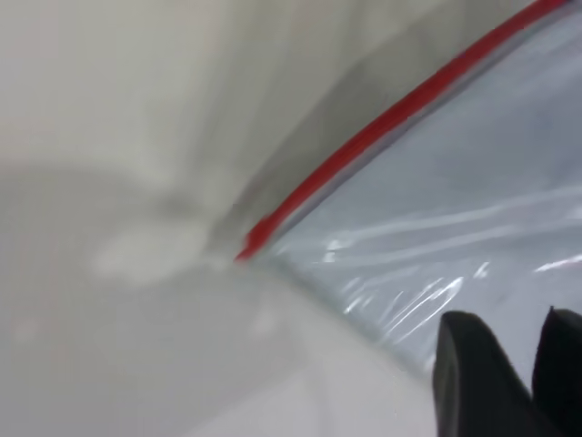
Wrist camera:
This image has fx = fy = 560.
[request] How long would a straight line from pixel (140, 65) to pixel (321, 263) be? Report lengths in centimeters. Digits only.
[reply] 11.9
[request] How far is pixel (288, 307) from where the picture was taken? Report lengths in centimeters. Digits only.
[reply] 26.0
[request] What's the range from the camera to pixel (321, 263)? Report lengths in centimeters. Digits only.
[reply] 26.6
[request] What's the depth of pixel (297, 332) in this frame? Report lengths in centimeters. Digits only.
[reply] 26.5
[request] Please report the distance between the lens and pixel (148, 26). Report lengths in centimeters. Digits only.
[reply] 23.2
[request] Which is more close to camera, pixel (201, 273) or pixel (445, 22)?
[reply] pixel (201, 273)
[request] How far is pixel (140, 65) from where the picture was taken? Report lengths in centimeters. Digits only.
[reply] 23.2
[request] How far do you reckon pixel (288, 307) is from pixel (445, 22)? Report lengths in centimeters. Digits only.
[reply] 16.5
